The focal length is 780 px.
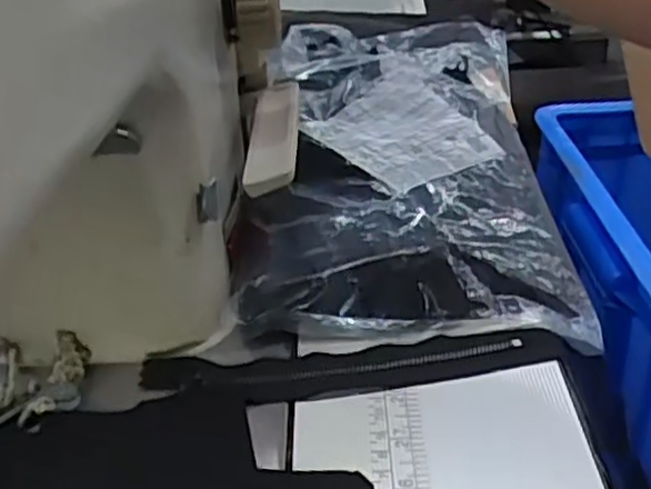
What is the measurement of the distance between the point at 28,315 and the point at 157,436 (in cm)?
8.3

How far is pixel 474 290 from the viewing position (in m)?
0.372

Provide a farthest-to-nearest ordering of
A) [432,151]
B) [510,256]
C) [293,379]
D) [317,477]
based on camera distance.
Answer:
[432,151] > [510,256] > [293,379] > [317,477]

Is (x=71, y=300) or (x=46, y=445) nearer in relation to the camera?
(x=46, y=445)

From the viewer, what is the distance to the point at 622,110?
704mm

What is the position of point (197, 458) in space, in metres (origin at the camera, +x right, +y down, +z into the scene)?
(-0.051, 0.085, 0.311)

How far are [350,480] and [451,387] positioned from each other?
69mm

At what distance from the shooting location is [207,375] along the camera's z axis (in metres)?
0.344

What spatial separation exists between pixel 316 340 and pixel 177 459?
86 millimetres

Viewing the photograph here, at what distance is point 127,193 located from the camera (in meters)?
0.319

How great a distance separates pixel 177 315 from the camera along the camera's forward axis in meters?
0.352

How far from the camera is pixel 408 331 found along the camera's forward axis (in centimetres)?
36.5

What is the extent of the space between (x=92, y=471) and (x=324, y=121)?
0.809ft

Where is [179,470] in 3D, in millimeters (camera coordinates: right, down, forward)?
(-57, 89, 307)

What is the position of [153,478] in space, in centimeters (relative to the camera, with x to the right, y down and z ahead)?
(-6.7, 9.1, 30.5)

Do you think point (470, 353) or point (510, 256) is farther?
point (510, 256)

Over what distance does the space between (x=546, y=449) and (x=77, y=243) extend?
0.689ft

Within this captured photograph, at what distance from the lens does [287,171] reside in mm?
353

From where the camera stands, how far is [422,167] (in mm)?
419

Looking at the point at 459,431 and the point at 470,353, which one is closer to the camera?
the point at 459,431

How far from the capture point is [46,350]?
357mm

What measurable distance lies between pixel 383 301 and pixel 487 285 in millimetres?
52

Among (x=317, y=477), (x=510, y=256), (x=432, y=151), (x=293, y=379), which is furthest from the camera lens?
(x=432, y=151)
